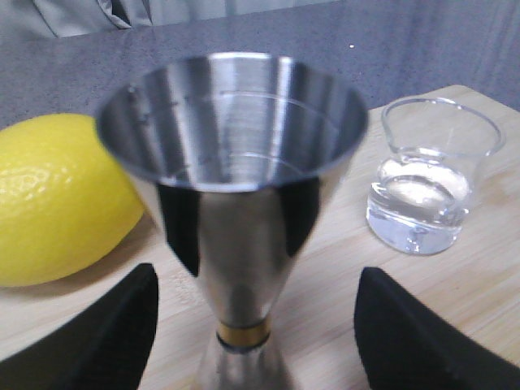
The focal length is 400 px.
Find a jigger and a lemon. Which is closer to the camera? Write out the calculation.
Jigger: at (233, 144), depth ≈ 9.4 cm
Lemon: at (69, 202), depth ≈ 15.1 cm
Compare the depths: 9.4 < 15.1
Closer to the camera: jigger
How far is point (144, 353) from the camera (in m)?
0.100
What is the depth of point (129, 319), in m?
0.088
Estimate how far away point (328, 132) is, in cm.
8.2
